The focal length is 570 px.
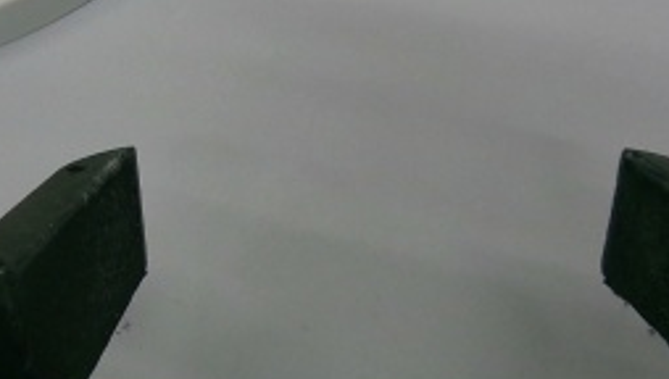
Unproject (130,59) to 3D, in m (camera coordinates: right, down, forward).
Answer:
(-0.053, -0.034, 0.144)

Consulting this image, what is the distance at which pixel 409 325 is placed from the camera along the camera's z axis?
115 millimetres

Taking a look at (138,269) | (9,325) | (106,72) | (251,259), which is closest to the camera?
(9,325)

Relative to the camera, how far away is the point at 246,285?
4.67 inches

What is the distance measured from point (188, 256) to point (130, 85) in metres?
0.049

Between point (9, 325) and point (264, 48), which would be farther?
point (264, 48)

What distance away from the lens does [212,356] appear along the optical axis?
0.112m

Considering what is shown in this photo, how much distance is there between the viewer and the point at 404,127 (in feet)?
0.443

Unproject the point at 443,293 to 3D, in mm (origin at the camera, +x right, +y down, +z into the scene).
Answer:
(22, 21, 118)

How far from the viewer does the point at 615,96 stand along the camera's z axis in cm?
13.9

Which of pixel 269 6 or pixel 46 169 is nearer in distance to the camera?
pixel 46 169

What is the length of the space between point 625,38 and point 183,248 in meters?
0.122

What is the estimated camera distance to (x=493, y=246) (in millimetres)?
123

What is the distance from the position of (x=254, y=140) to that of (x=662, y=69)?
0.103m

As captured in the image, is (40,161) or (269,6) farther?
(269,6)

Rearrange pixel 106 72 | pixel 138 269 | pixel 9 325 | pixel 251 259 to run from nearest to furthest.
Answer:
pixel 9 325 → pixel 138 269 → pixel 251 259 → pixel 106 72

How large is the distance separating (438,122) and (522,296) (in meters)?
0.043

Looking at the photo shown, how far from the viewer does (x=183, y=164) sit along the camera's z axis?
0.131 m

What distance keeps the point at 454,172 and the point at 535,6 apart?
0.058m

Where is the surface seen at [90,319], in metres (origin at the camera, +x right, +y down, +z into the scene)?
(-0.032, 0.017, 0.077)

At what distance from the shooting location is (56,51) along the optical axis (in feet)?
0.475

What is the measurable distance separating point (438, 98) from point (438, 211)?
0.099ft

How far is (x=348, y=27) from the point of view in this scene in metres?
0.149
